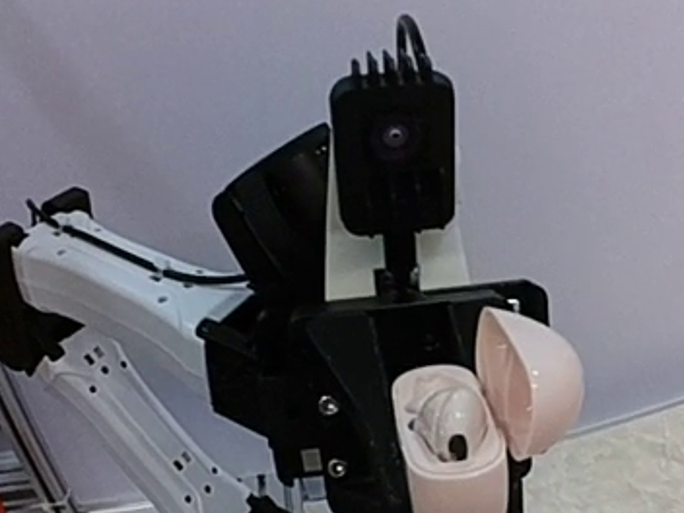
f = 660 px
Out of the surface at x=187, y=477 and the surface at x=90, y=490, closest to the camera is the surface at x=187, y=477.
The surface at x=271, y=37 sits 56.9 centimetres from the camera.
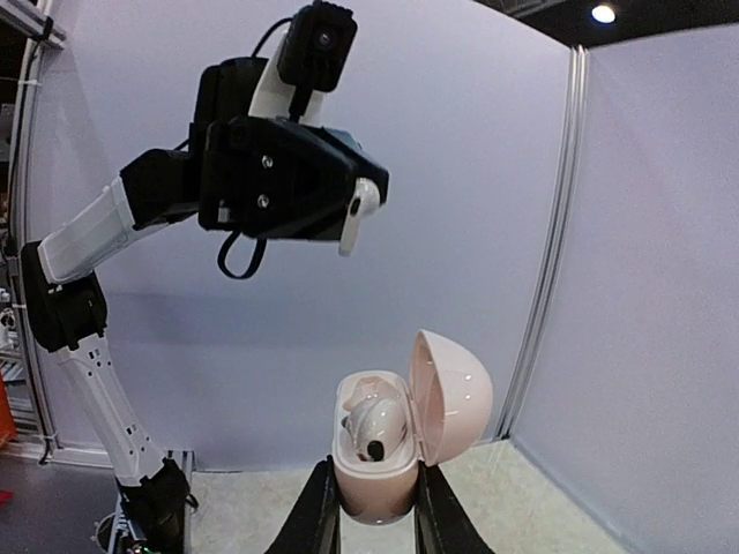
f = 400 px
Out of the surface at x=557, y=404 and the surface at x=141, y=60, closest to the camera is the surface at x=141, y=60.
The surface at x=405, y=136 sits 64.4 centimetres from the camera.
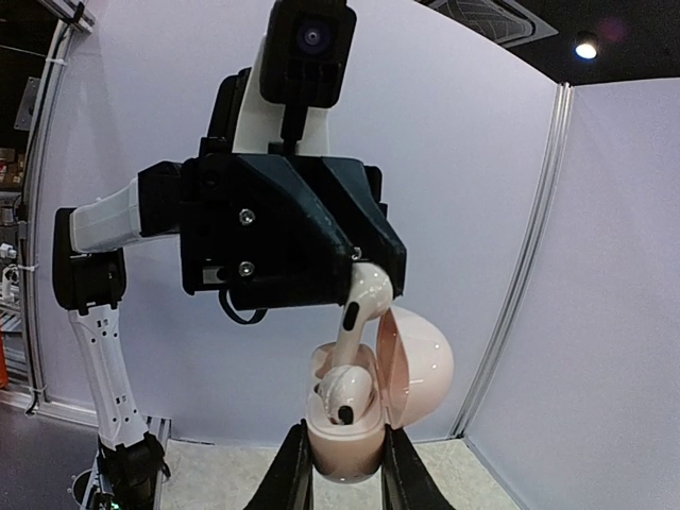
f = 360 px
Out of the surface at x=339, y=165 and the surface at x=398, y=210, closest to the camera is the surface at x=339, y=165.
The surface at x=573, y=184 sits 69.1 centimetres from the camera.
